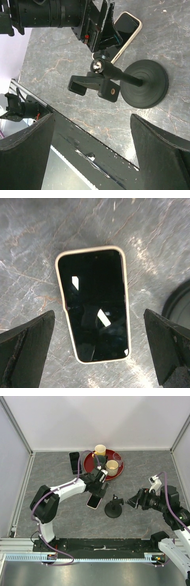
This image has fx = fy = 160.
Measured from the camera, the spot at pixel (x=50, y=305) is 19.4 cm away.
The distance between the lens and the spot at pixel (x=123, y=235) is 16.7 cm.
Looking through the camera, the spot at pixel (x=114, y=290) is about 17.6 cm away.
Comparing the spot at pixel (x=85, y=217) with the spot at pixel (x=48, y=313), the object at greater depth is the spot at pixel (x=85, y=217).
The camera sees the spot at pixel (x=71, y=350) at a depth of 21.8 cm.
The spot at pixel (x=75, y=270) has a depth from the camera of 16.8 cm.
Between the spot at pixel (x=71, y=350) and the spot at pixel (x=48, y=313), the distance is 10.6 cm.
